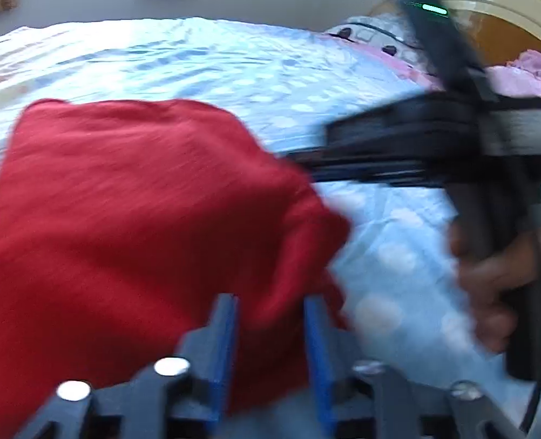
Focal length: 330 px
closer to camera (point [496, 368] vs the red knit garment at [148, 240]): The red knit garment at [148, 240]
camera-to-bed at [180, 62] distance: 0.528 m
point [264, 221] range from camera: 0.171 m
point [354, 245] depth beyond point [301, 177]: 0.052 m
further back: point [171, 35] or point [271, 206]: Point [171, 35]
range the red knit garment at [148, 240] to point [496, 368]: 0.224 m
true distance the bed at [180, 62] to point [301, 177]: 0.462 m
depth to point [2, 212]: 0.129 m
